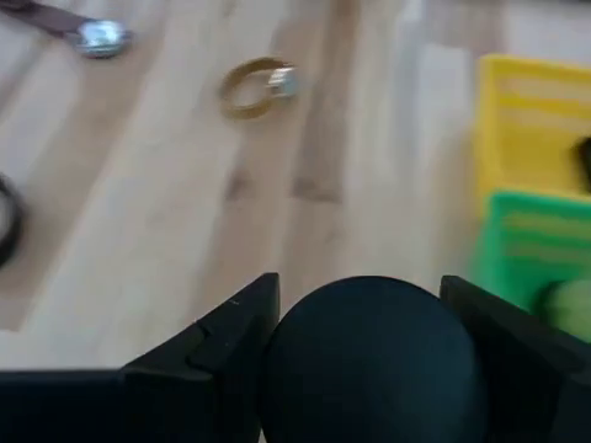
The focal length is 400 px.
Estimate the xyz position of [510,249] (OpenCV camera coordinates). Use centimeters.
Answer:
(13.3, 1.7, 23.9)

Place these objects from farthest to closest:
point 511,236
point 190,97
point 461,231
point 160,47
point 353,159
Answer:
1. point 160,47
2. point 190,97
3. point 353,159
4. point 461,231
5. point 511,236

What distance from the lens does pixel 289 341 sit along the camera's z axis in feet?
0.253

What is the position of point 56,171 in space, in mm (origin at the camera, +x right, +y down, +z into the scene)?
(-164, -34, 287)

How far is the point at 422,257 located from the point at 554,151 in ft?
0.482

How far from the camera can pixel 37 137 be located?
301 mm

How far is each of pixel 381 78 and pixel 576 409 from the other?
1.047 feet

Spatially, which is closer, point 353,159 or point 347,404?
point 347,404

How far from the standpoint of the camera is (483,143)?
0.831ft

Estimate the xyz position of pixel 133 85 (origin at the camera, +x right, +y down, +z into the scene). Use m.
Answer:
(-0.128, -0.108, 0.327)

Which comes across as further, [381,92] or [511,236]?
[381,92]

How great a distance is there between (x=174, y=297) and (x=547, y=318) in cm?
22.0

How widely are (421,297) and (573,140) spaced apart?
295 millimetres

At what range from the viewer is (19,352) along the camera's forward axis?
228mm

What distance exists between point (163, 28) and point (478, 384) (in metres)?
0.382

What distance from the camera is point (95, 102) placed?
318 mm

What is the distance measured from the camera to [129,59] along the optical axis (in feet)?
1.122

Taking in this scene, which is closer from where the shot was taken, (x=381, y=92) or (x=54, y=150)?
(x=54, y=150)

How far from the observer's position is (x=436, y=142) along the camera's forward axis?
0.989 feet

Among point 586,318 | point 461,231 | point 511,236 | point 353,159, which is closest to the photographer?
point 586,318

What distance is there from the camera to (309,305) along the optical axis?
0.081m

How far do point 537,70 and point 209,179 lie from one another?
0.240m

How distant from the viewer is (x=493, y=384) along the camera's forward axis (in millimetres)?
75
